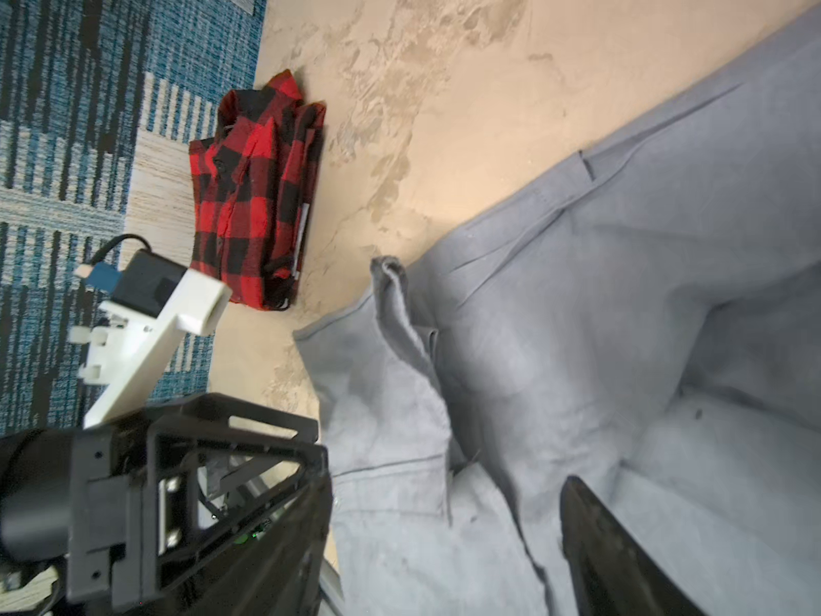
Is the cloth seen at 678,330 closest to the right or left edge of the photo? Format: JSON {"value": "right"}
A person stands in front of the camera, facing it. Which of their hands, left or right, is farther from the cloth seen at 678,330? Format: JSON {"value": "right"}
